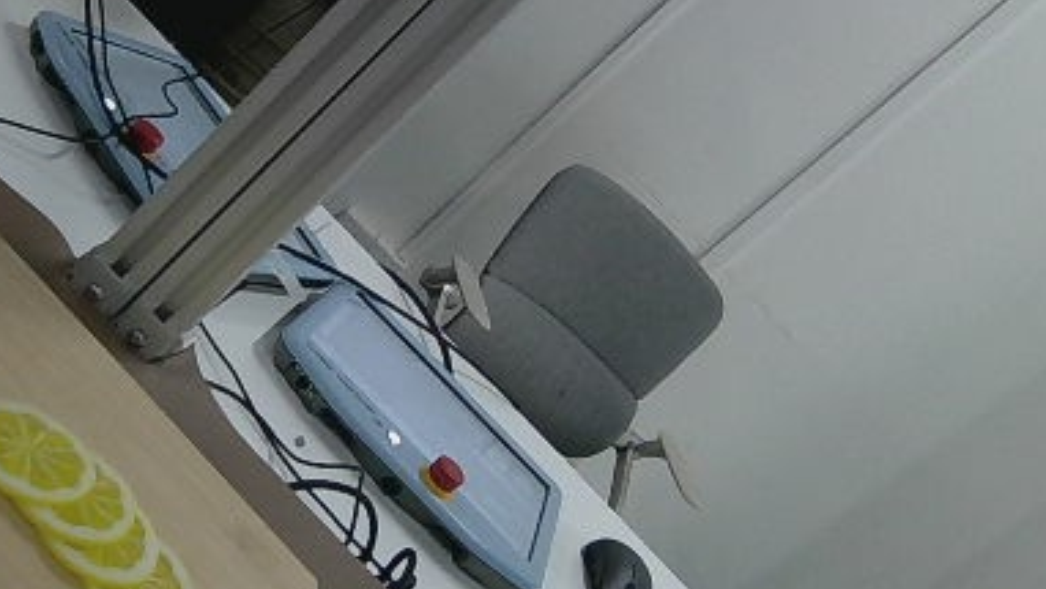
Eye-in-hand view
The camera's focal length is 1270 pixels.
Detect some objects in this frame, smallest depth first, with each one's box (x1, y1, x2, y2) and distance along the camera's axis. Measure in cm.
- yellow lemon slice: [47, 512, 162, 589], 50.4 cm
- yellow lemon slice: [22, 458, 140, 545], 51.3 cm
- gray office chair: [422, 164, 723, 458], 220.2 cm

